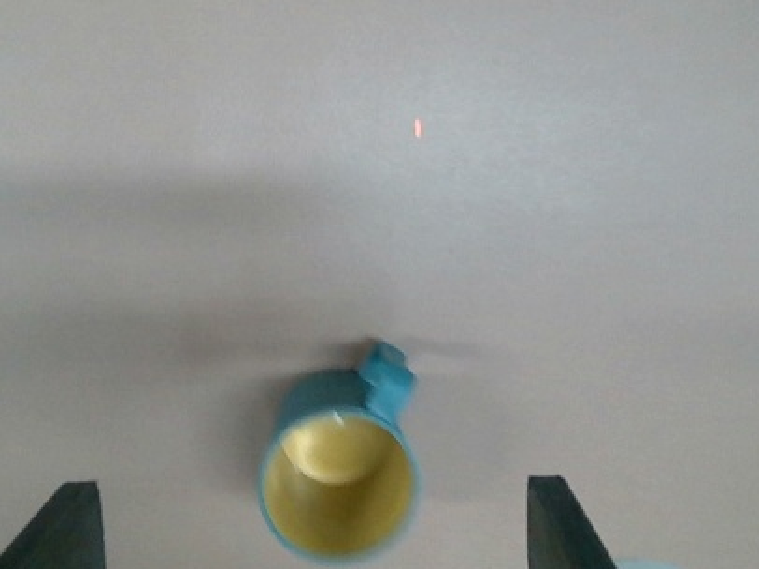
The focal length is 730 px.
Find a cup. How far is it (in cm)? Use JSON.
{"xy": [341, 478], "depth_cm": 45.6}
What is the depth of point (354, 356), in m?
0.459
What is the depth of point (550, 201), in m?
0.456
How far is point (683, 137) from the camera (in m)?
0.457
